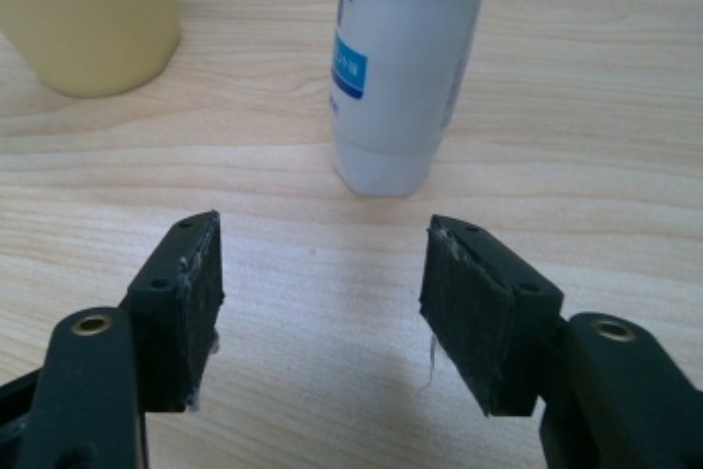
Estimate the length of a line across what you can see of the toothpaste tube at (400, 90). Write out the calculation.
Physical size ~ 3.4 cm
Opposite edges: (332, 85), (457, 95)
Size in pixels = sqrt((457 - 332)**2 + (95 - 85)**2) = 125 px
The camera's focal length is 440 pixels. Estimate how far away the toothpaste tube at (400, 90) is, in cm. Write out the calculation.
Depth = focal length * physical size / size in pixels = 440 * 3.4 / 125 = 12.0 cm
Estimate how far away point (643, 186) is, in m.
0.151
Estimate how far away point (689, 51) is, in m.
0.187
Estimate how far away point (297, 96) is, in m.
0.189
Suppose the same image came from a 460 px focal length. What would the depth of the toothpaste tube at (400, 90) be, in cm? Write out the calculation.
Depth = focal length * physical size / size in pixels = 460 * 3.4 / 125 = 12.5 cm
